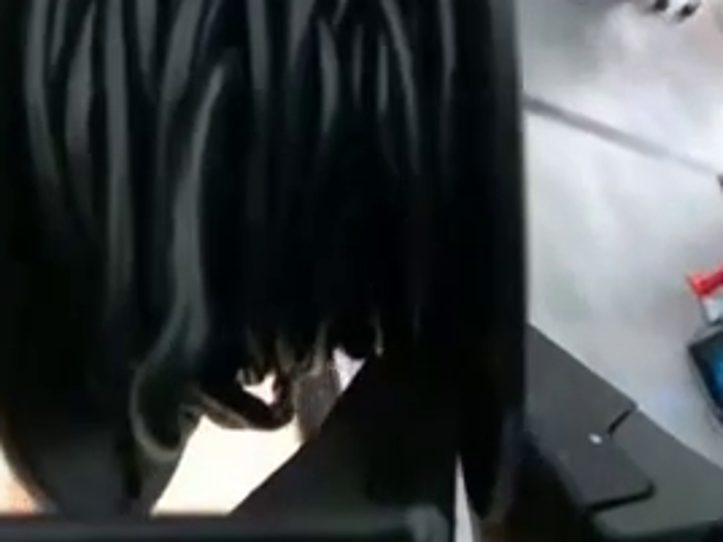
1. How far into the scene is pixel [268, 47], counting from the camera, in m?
The depth is 0.086 m.
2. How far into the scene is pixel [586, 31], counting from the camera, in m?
The depth is 3.256 m.
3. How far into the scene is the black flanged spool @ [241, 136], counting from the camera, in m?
The depth is 0.087 m.
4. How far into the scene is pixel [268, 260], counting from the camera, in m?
The depth is 0.089 m.
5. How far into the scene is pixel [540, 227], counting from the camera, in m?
The depth is 2.353 m.
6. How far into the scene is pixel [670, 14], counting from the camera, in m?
The depth is 4.074 m.
